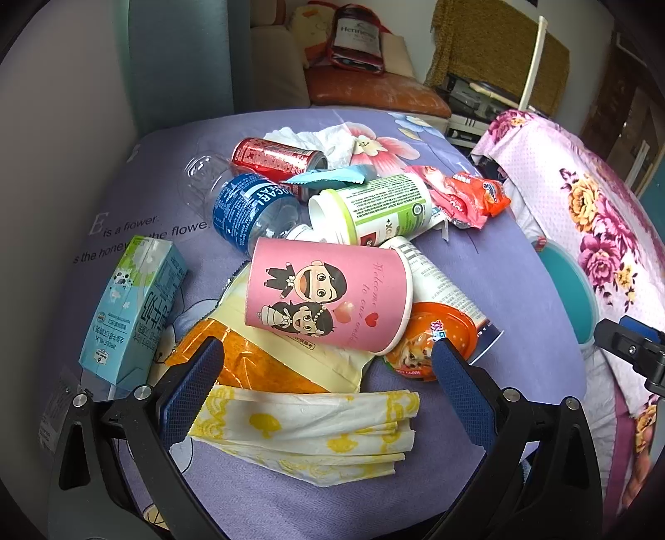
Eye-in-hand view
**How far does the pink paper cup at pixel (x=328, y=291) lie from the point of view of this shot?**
12.7 cm

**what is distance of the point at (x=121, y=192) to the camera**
26.9 cm

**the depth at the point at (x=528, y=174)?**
49.8 cm

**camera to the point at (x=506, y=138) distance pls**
53.5 cm

